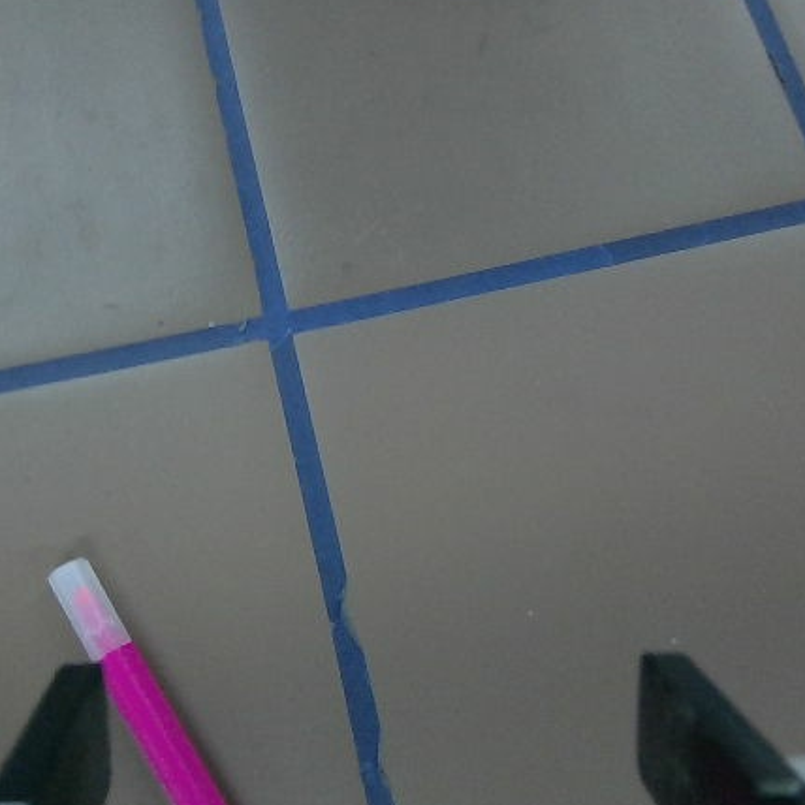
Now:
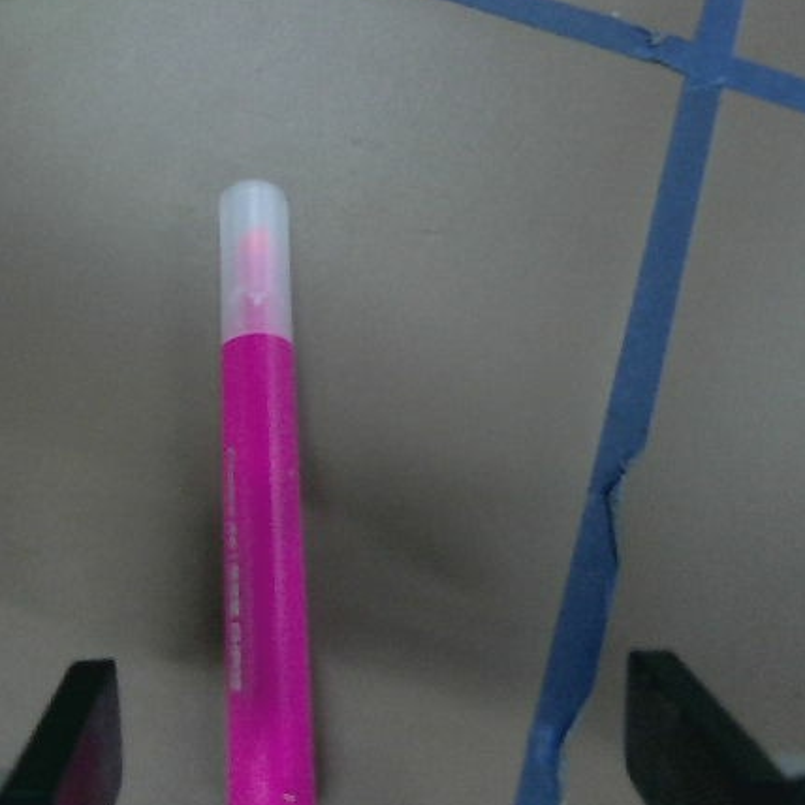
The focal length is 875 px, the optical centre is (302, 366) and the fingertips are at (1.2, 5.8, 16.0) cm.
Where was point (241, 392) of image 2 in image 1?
[120, 692]
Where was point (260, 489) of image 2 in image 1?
[160, 747]
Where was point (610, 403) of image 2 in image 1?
[318, 565]
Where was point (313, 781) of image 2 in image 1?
out of view
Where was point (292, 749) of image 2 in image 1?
out of view
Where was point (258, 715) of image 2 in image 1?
out of view
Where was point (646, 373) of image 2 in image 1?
[328, 536]
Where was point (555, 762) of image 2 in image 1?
[380, 778]
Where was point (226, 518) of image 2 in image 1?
[151, 770]
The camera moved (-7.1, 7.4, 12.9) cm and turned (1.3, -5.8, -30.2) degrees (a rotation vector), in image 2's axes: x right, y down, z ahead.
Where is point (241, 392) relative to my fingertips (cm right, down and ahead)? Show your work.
In image 1: (120, 692)
Lens distortion: small
Without the rotation = (120, 692) rotated by (-1.3, 5.8, 30.2) degrees = (65, 594)
Shift in y = 594 - 392 = 202 px
Pixels from centre = 594 - 366 = 228 px
Depth = (focal length * move down - pixels from centre * move ahead) / shift = (875 * 7.4 - 228 * 12.9) / 202 = (6475 - 2941.2) / 202 = 3533.8 / 202 = 17.5 cm
Right of the camera = (x - centre x) * depth / focal length = (241 - 302) * 17.5 / 875 = -1.2 cm
Down from the camera = (y - centre y) * depth / focal length = (392 - 366) * 17.5 / 875 = 0.5 cm
Offset = (right, down, depth) - fingertips = (-1.2, 0.5, 17.5) - (1.2, 5.8, 16.0) = (-2.4, -5.3, 1.5) cm
If I closed now, would that point be between the fingertips? no
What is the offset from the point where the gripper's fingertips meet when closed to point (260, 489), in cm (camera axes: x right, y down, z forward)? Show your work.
In image 1: (160, 747)
Lens distortion: small
Without the rotation = (160, 747) rotated by (-1.3, 5.8, 30.2) degrees = (71, 662)
Shift in x = 71 - 260 = -189 px
Pixels from centre = 71 - 302 = -231 px
Depth = (focal length * move right - pixels from centre * move ahead) / shift = (875 * (-7.1) - (-231) * 12.9) / (-189) = (-6212.5 - (-2979.9)) / (-189) = -3232.6 / (-189) = 17.1 cm
Right of the camera = (x - centre x) * depth / focal length = (260 - 302) * 17.1 / 875 = -0.8 cm
Down from the camera = (y - centre y) * depth / focal length = (489 - 366) * 17.1 / 875 = 2.4 cm
Offset = (right, down, depth) - fingertips = (-0.8, 2.4, 17.1) - (1.2, 5.8, 16.0) = (-2.0, -3.4, 1.1) cm
If I closed now, would that point be between the fingertips? no
